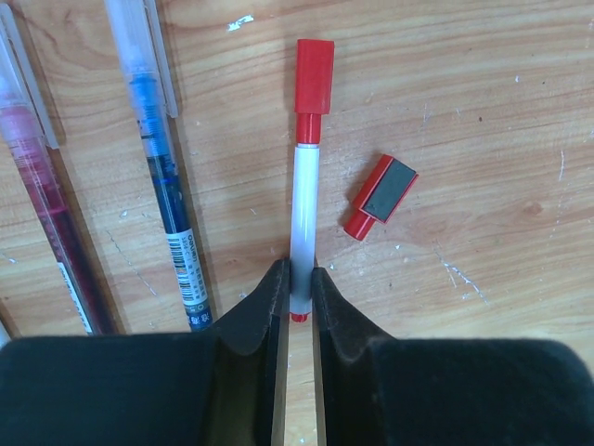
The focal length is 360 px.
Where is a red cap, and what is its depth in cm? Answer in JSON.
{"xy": [314, 53], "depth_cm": 11.7}
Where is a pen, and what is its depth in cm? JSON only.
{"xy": [133, 18], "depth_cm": 11.3}
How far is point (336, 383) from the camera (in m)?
0.048
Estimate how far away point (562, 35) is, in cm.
14.0
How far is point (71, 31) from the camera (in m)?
0.117
